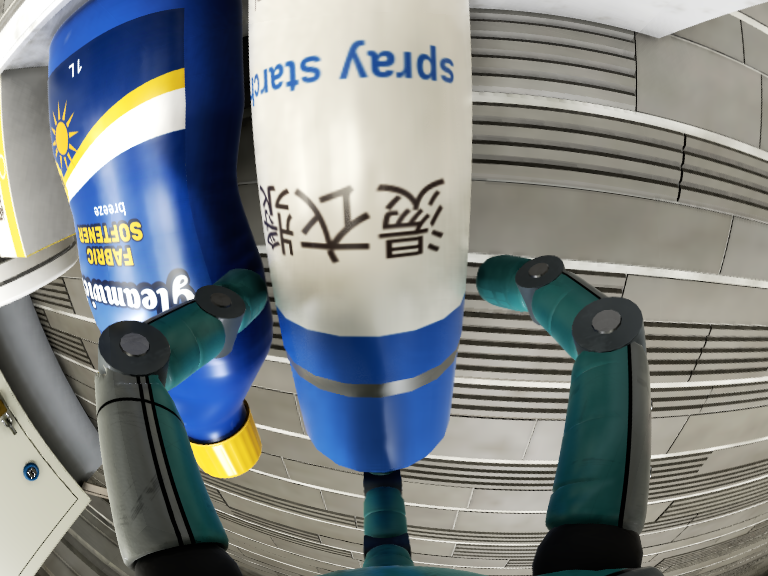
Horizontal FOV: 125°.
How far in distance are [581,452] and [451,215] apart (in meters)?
0.062

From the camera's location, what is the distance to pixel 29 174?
11.8cm

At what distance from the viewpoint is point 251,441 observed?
195 millimetres

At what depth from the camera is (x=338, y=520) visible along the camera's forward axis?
16.14 inches

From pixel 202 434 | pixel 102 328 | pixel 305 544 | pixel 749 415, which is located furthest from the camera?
pixel 305 544

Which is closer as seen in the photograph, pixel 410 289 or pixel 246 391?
pixel 410 289

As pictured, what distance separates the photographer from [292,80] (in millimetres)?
67

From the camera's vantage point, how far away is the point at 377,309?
87 millimetres

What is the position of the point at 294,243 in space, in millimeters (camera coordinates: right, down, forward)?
(-22, -11, 85)

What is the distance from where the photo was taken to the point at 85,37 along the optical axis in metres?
0.074

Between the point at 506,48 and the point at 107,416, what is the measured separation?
9.08 inches

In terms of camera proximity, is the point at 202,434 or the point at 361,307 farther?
the point at 202,434

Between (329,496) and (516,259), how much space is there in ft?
1.320

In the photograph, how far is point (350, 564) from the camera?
498mm

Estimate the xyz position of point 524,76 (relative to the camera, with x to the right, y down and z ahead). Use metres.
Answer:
(0.081, -0.122, 0.167)

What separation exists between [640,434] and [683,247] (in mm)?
221

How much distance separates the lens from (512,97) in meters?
0.174

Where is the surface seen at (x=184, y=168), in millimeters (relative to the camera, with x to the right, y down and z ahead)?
(-71, -42, 106)

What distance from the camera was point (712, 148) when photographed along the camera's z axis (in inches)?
5.78

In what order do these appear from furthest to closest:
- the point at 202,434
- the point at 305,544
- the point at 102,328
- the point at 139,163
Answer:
1. the point at 305,544
2. the point at 202,434
3. the point at 102,328
4. the point at 139,163

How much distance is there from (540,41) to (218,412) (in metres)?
0.272

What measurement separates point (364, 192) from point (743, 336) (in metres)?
0.344
